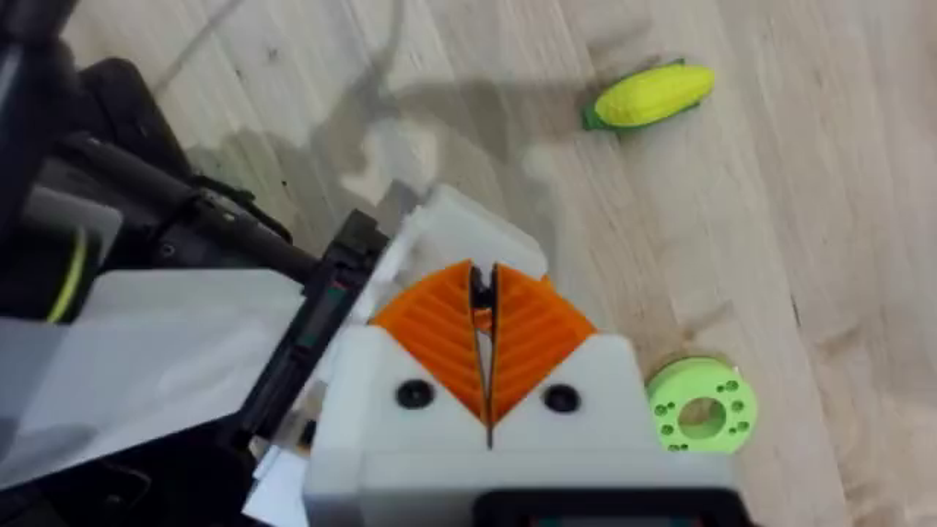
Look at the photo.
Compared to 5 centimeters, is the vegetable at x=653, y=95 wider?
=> nope
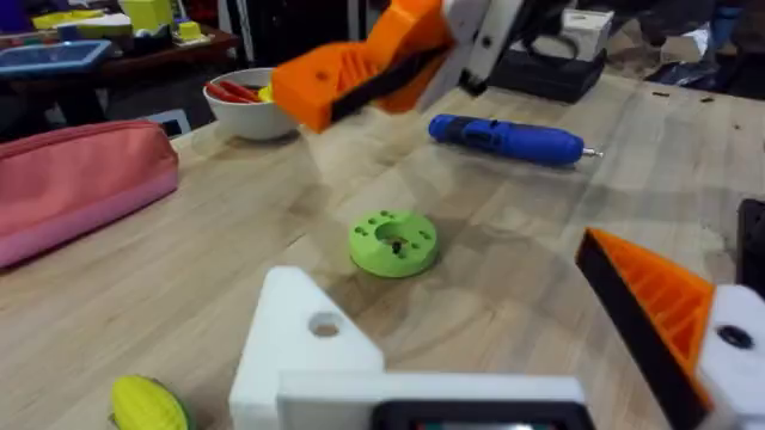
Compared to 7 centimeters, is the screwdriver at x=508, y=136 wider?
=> nope
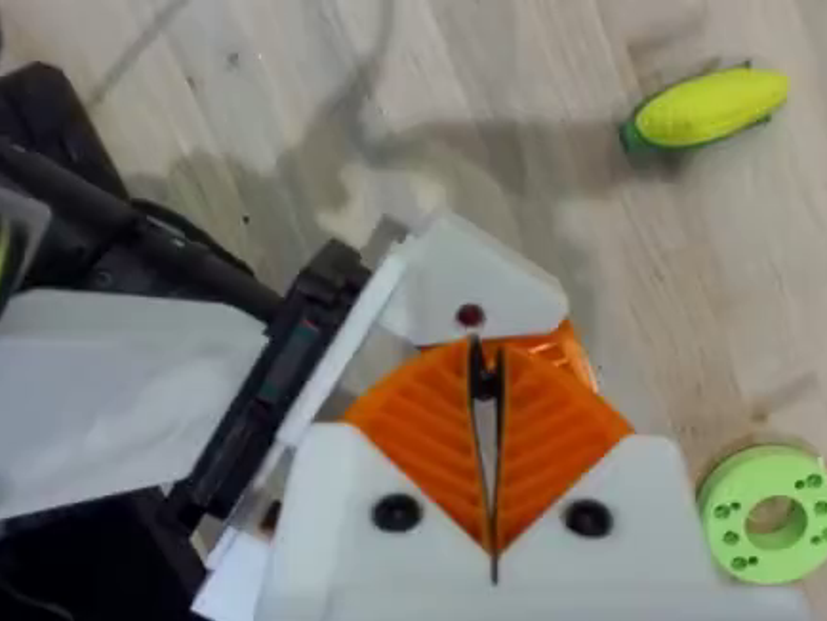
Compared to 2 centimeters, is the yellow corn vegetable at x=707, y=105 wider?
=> yep
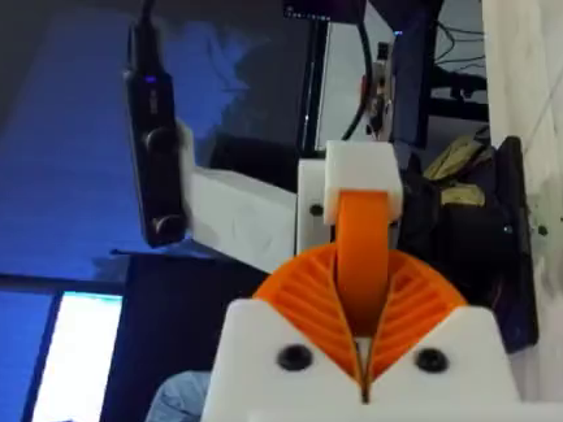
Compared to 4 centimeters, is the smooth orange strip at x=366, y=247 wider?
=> nope
